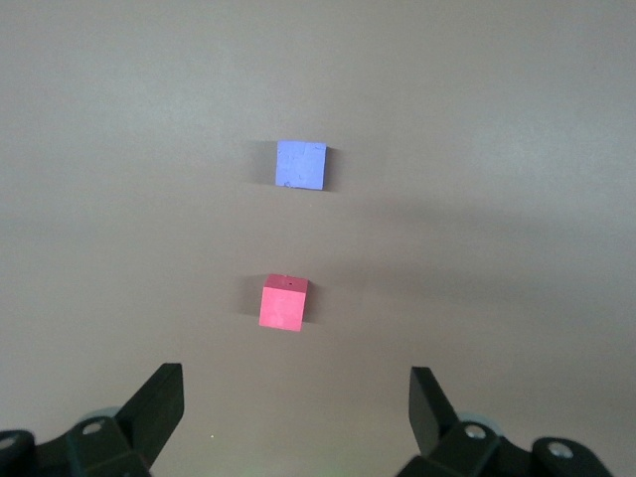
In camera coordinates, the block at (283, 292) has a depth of 53.8 cm.
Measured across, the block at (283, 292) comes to 5.8 cm.
